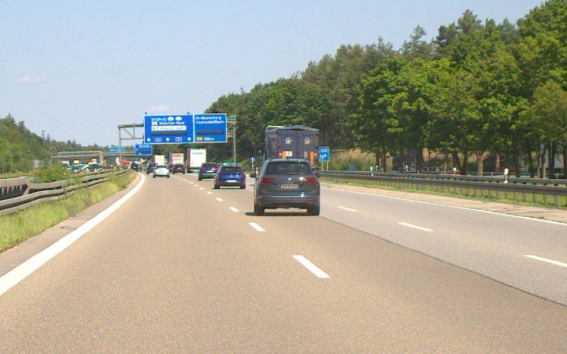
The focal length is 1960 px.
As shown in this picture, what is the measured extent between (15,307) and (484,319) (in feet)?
15.2

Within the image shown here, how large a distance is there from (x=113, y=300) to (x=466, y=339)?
5.24m

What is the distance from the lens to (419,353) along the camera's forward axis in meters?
15.2

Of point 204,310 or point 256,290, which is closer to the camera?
point 204,310

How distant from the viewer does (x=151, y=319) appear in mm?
18088

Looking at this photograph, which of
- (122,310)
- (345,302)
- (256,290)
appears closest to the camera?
(122,310)

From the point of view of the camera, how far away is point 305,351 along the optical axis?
15201 millimetres

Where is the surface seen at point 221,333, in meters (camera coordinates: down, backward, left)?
(1.33, -16.83, 0.53)

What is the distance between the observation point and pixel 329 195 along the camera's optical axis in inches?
2124

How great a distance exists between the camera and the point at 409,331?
16.9 meters

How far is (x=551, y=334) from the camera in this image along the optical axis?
16.9 metres

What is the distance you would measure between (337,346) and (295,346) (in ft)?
1.10

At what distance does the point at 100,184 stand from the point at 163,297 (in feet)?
143

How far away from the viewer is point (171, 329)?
673 inches

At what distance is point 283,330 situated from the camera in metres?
17.1

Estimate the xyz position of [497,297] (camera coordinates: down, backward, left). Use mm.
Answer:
(1277, -21054, -2276)

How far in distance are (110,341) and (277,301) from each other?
4.68 meters

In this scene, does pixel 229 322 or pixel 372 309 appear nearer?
pixel 229 322

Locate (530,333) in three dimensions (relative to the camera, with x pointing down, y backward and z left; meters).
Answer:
(1.33, -16.88, -2.10)

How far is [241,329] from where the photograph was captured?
17.2 metres

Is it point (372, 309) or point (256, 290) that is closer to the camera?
point (372, 309)

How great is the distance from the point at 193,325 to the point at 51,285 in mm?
5530

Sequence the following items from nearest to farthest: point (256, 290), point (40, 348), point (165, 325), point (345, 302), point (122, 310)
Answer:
point (40, 348) → point (165, 325) → point (122, 310) → point (345, 302) → point (256, 290)
